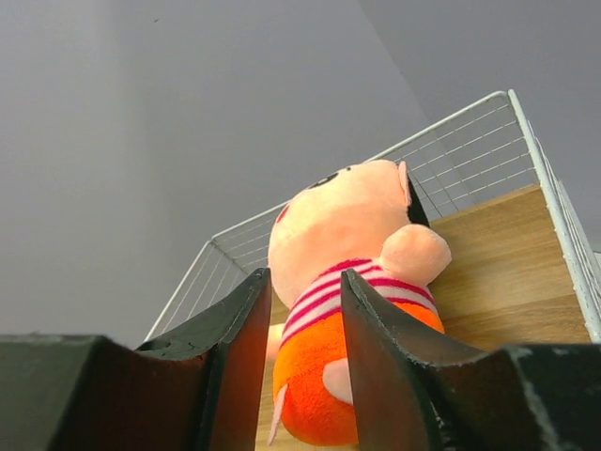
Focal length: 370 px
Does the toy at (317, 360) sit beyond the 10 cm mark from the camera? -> Yes
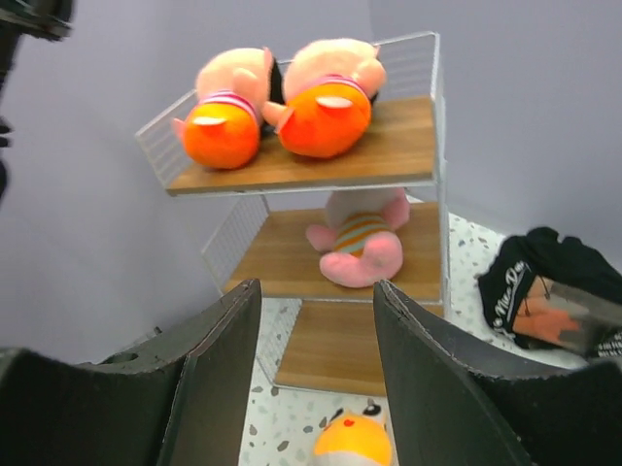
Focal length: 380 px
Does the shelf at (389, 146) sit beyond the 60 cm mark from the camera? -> No
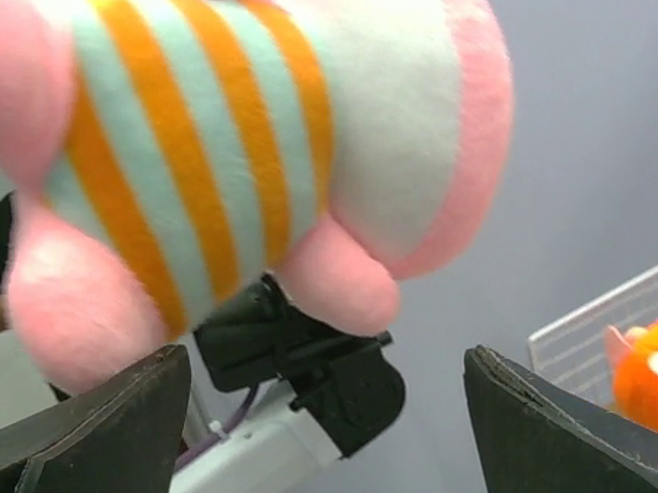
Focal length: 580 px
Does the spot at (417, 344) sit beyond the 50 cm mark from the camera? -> Yes
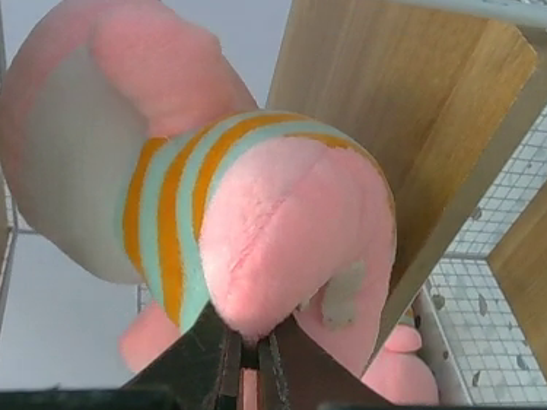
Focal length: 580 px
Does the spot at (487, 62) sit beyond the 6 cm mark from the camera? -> Yes
